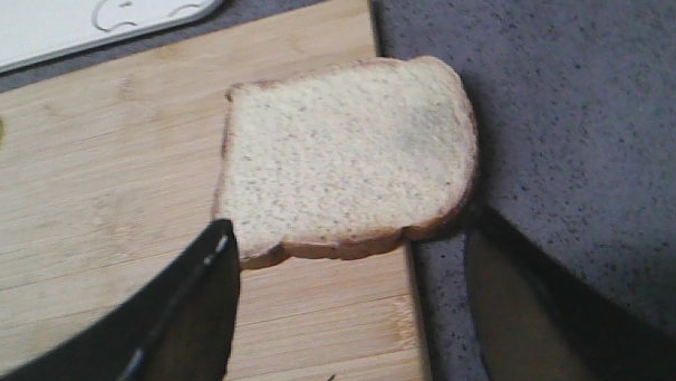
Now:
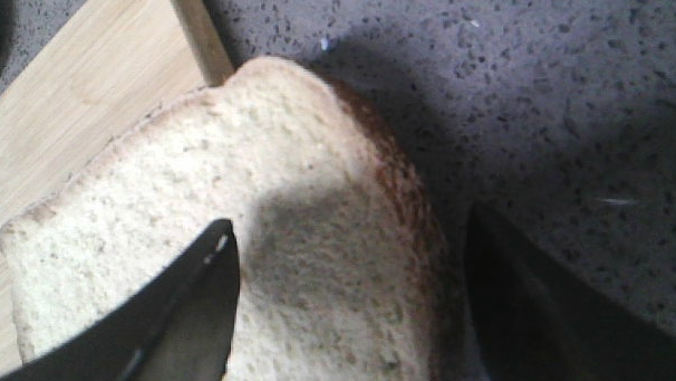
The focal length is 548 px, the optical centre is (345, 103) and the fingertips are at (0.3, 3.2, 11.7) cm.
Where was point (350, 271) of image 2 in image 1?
[442, 146]
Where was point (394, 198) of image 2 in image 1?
[473, 124]
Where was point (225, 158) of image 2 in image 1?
[394, 89]
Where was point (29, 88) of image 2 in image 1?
[256, 31]
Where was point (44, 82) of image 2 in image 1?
[269, 31]
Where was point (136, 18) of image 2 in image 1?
[346, 22]
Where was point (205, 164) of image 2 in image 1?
[382, 89]
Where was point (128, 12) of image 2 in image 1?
[343, 19]
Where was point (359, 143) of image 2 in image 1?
[465, 100]
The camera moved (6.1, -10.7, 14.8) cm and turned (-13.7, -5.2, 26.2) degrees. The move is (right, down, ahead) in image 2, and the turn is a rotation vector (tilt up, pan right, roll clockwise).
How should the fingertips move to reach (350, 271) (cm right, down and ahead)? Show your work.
Match in image 1: (442, 146)
Lens distortion: small
With the camera's turn undone = (442, 146) rotated by (13.7, 5.2, -26.2) degrees = (474, -43)
Disparity in y = -43 − 271 = -314 px
Pixels from centre = -43 − 103 = -146 px
Depth = (focal length × move down − pixels from centre × move ahead) ÷ disparity = (548 × (-10.7) − (-146) × 14.8) ÷ (-314) = (-5863.6 − (-2160.8)) ÷ (-314) = -3702.8 ÷ (-314) = 11.8 cm
Right of the camera = (x − centre x) × depth ÷ focal length = (350 − 345) × 11.8 ÷ 548 = 0.1 cm
Down from the camera = (y − centre y) × depth ÷ focal length = (271 − 103) × 11.8 ÷ 548 = 3.6 cm
From the fingertips = (right, down, depth) − fingertips = (0.1, 3.6, 11.8) − (0.3, 3.2, 11.7) = (-0.2, 0.4, 0.1) cm
Would closing now pinch that exact spot? yes
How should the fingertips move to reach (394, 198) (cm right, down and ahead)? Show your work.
Match in image 1: (473, 124)
Lens distortion: small
With the camera's turn undone = (473, 124) rotated by (13.7, 5.2, -26.2) degrees = (496, -80)
Disparity in y = -80 − 198 = -278 px
Pixels from centre = -80 − 103 = -183 px
Depth = (focal length × move down − pixels from centre × move ahead) ÷ disparity = (548 × (-10.7) − (-183) × 14.8) ÷ (-278) = (-5863.6 − (-2708.4)) ÷ (-278) = -3155.2 ÷ (-278) = 11.3 cm
Right of the camera = (x − centre x) × depth ÷ focal length = (394 − 345) × 11.3 ÷ 548 = 1.0 cm
Down from the camera = (y − centre y) × depth ÷ focal length = (198 − 103) × 11.3 ÷ 548 = 2.0 cm
From the fingertips = (right, down, depth) − fingertips = (1.0, 2.0, 11.3) − (0.3, 3.2, 11.7) = (0.7, -1.2, -0.4) cm
Would closing now pinch that exact spot? maybe
